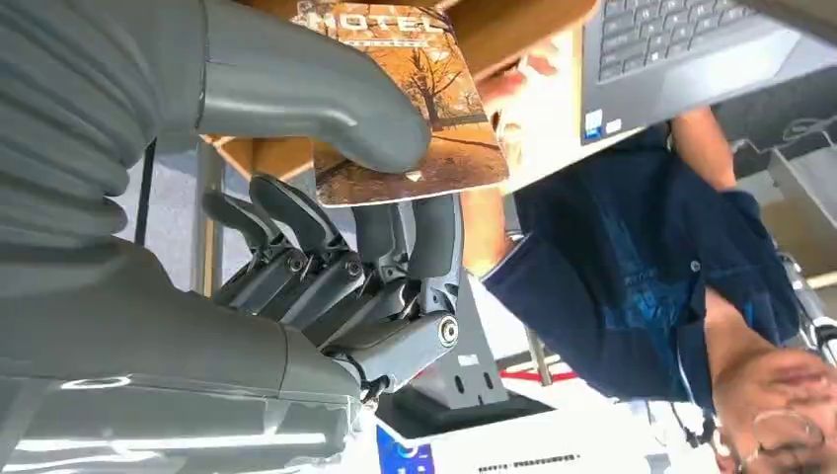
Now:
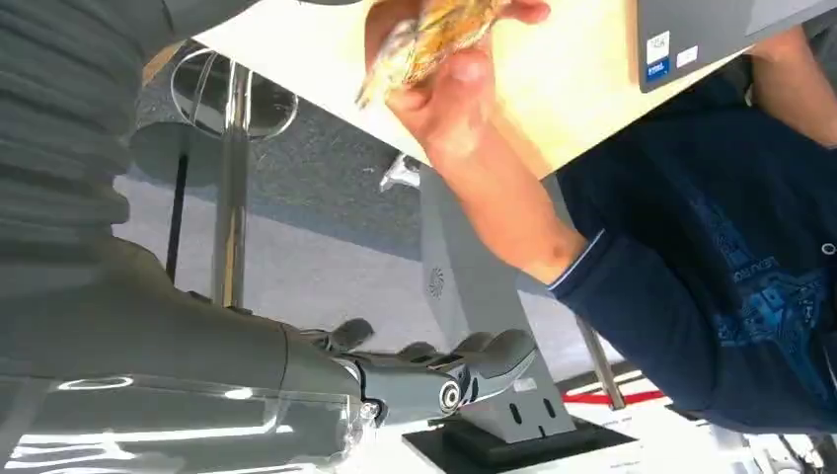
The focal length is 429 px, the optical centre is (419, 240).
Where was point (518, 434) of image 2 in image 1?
[460, 401]
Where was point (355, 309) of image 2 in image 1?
hidden
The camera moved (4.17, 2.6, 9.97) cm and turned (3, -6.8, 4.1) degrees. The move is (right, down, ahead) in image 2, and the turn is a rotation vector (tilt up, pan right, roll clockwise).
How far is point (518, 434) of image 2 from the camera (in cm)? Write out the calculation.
Match in image 1: (460, 401)
Lens distortion: small
Without the rotation = (460, 401) rotated by (-3, 6.8, -4.1) degrees = (526, 425)
Parallax in y = 425 − 434 = -9 px, too small to triangulate
Depth by eye ≈ 89.7 cm
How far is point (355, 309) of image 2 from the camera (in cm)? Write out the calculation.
Match in image 1: hidden, so can't triangulate
Depth by eye ≈ 227.1 cm
